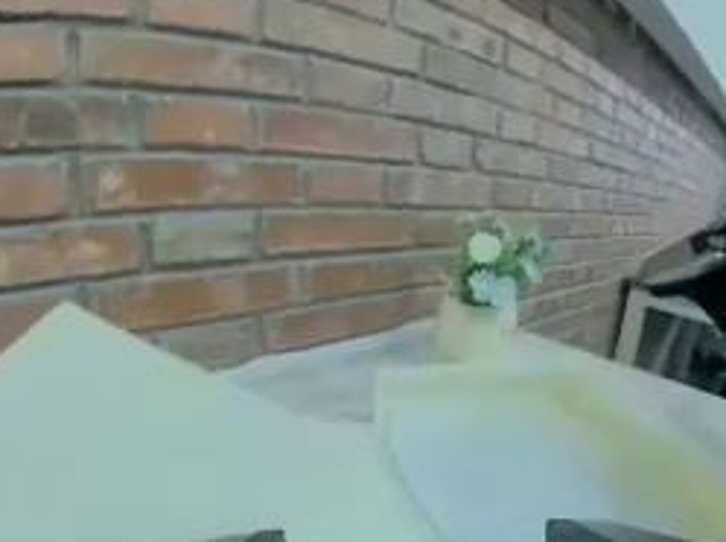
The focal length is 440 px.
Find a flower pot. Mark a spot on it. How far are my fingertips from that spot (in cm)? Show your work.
Where the fingertips would meet: pixel (438, 526), depth ≈ 11.0 cm
Flower pot: pixel (470, 330), depth ≈ 55.8 cm
Ahead = object depth - fingertip depth = 55.8 - 11.0 = 44.8 cm
Right of the fingertips ≈ 7.2 cm
Down from the fingertips ≈ -4.5 cm
Distance = sqrt(ahead^2 + right^2 + down^2) = sqrt(44.8^2 + 7.2^2 + (-4.5)^2) = 45.6 cm
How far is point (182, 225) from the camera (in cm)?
41.6
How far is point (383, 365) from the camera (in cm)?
54.9
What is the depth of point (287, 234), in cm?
50.1
